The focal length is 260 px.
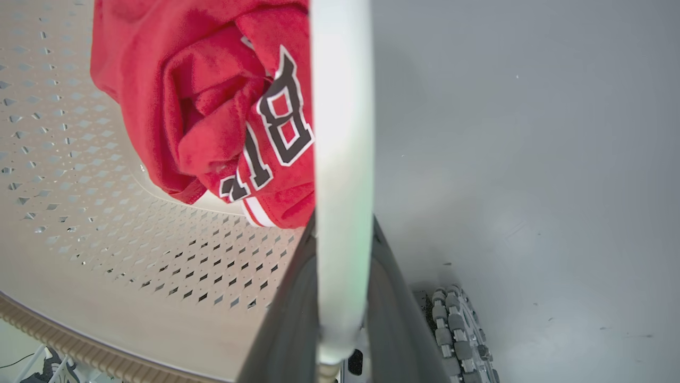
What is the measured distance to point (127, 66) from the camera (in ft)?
0.479

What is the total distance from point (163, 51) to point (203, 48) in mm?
21

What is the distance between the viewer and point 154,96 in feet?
0.472

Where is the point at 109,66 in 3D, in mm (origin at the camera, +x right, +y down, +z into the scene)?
(-143, -76, 159)

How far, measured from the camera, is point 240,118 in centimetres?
14.6

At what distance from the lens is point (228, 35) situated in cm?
14.3

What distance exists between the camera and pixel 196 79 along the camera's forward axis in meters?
0.144

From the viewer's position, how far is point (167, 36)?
5.32 inches

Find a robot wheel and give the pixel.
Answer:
(457,330)

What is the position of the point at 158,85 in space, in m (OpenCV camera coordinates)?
(-0.099, -0.057, 0.142)

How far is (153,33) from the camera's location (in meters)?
0.138

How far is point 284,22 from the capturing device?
0.141 m
